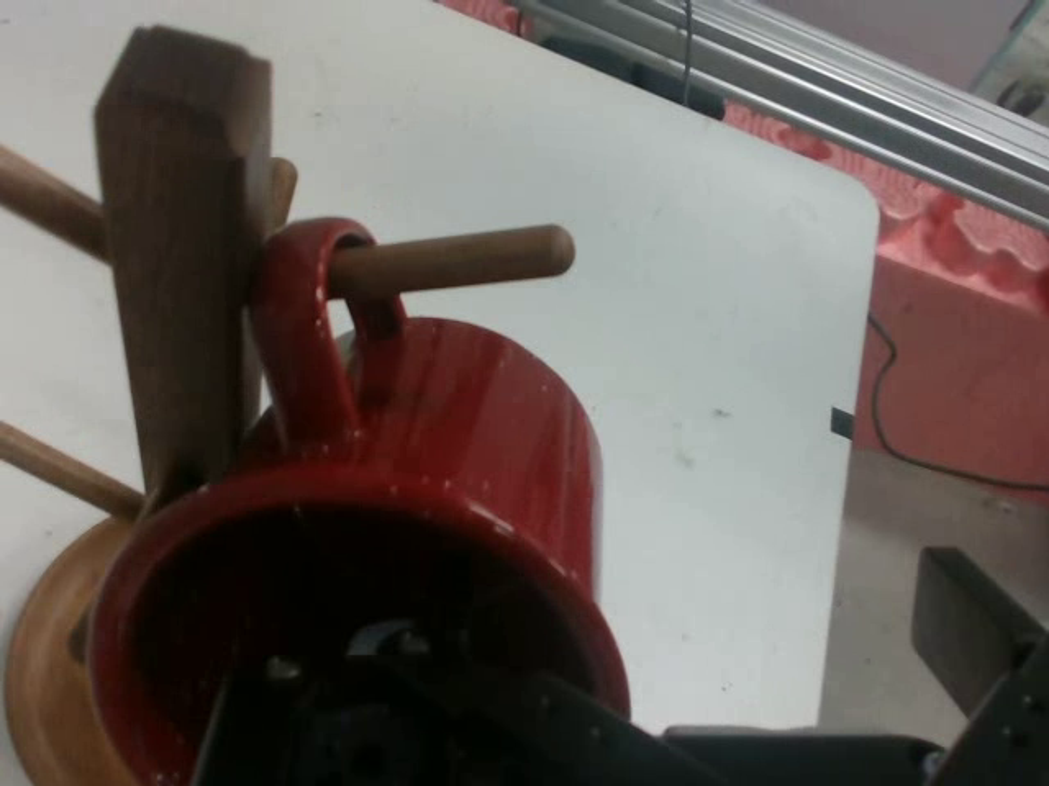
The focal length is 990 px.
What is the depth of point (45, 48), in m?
0.576
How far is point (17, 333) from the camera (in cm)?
47.5
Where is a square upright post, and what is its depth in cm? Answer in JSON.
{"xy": [172, 246], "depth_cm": 16.7}
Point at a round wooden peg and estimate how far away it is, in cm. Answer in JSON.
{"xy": [477, 261], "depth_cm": 17.5}
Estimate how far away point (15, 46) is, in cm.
57.1
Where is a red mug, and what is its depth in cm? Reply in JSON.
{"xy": [477, 444], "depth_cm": 18.6}
